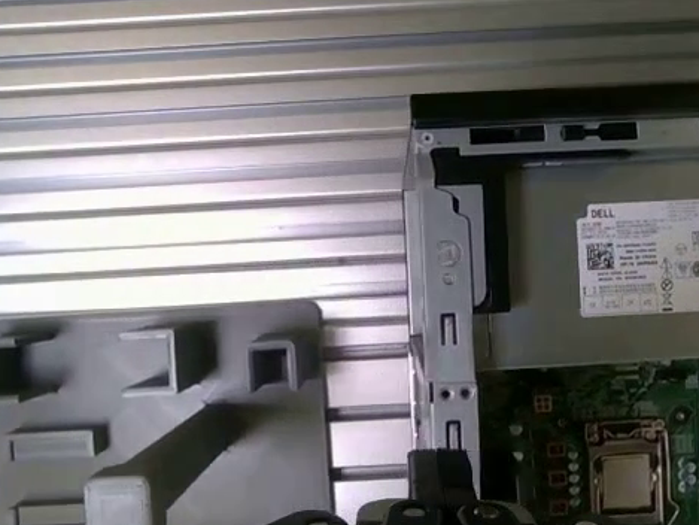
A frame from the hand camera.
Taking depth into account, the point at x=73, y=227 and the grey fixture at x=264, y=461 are 0.196m apart.
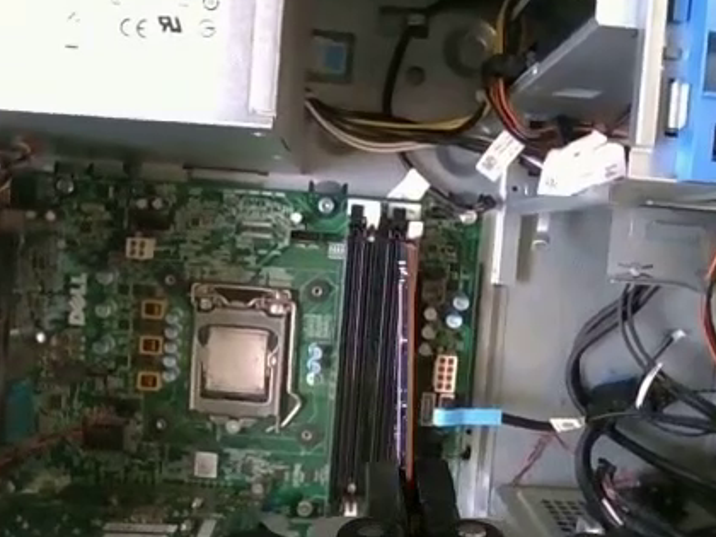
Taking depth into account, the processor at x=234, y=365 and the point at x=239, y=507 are 0.069m apart.
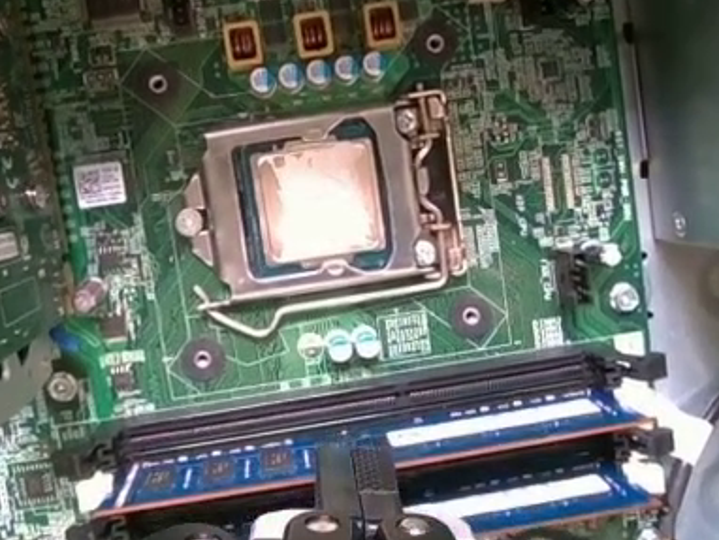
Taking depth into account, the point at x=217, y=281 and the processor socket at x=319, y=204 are 0.035m apart.
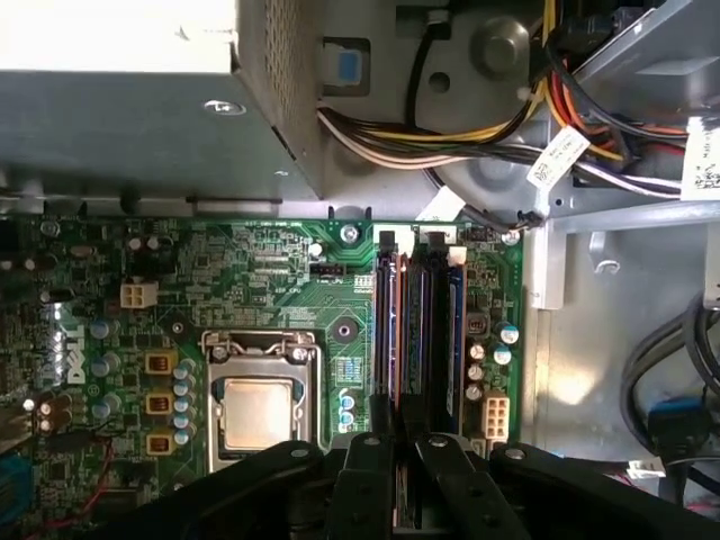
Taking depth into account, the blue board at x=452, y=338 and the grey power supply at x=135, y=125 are 0.138m apart.
